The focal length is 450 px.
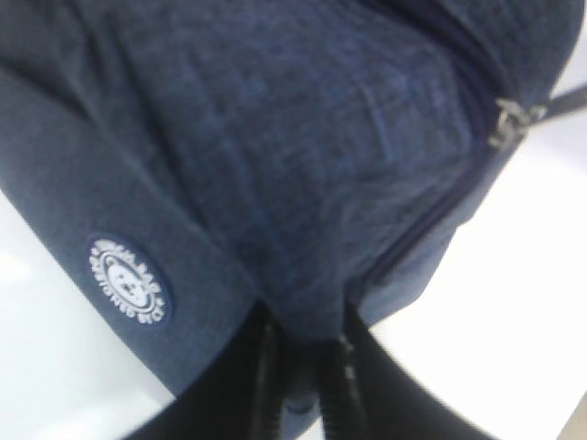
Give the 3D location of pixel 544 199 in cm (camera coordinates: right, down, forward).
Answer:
(15.8, -1.3, 28.9)

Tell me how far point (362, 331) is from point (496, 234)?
8.27 inches

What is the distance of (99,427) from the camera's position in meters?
0.211

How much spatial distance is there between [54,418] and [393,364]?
0.624 feet

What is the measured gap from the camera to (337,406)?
3.26 inches

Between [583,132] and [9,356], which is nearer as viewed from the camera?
[9,356]

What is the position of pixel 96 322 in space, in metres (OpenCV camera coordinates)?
(-0.097, 0.051, 0.228)

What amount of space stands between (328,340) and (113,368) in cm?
16.4

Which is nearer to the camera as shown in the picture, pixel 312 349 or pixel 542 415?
pixel 312 349

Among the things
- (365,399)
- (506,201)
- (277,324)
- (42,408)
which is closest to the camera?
(365,399)

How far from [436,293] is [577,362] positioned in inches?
3.21

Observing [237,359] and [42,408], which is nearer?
[237,359]

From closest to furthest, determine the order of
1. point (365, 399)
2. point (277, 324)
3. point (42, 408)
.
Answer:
point (365, 399) < point (277, 324) < point (42, 408)

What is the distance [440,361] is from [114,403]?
16.1 cm

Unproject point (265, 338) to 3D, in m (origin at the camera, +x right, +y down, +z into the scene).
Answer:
(-0.006, 0.023, 0.091)

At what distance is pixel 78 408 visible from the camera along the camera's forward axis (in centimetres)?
21.3

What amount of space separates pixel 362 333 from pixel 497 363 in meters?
0.184

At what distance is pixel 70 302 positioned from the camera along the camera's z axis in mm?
231

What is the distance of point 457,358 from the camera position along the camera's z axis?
242 mm

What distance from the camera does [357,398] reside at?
7.2cm

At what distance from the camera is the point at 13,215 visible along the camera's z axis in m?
0.245

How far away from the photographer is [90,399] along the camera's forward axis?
215mm

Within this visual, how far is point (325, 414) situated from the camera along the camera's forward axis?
10.5cm
